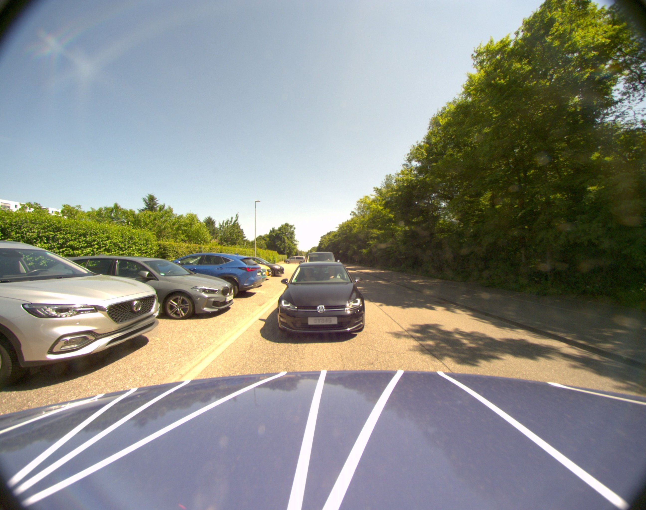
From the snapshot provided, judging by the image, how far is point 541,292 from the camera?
9.58 meters

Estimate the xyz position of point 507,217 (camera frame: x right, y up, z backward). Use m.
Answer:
(8.13, 1.76, -10.04)

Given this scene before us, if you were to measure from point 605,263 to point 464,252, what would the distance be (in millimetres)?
9826

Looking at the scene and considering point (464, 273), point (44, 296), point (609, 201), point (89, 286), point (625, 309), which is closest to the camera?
point (44, 296)

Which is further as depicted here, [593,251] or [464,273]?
[464,273]

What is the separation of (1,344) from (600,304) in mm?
13745

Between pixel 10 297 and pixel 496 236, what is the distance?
15.2 meters

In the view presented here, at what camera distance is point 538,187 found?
27.5ft

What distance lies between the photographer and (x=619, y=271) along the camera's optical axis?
7.90 metres

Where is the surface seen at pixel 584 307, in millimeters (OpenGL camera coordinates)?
(8836, -1702, -7708)

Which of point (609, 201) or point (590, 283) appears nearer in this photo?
point (609, 201)

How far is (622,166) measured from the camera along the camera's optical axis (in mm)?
7929

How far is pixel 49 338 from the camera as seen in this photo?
8.18ft

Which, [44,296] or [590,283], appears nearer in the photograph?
[44,296]

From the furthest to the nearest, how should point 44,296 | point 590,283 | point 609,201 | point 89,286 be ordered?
point 590,283 > point 609,201 > point 89,286 > point 44,296

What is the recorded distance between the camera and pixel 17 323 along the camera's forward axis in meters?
2.43

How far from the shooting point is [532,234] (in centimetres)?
982

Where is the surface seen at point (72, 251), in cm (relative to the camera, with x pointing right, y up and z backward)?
(-848, 19, -764)

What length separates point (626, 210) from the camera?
5.81 metres

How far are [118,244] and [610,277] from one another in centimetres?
1874

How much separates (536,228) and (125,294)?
12912 mm

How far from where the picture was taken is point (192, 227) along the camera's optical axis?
18431 mm

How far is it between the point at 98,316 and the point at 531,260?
17716 millimetres
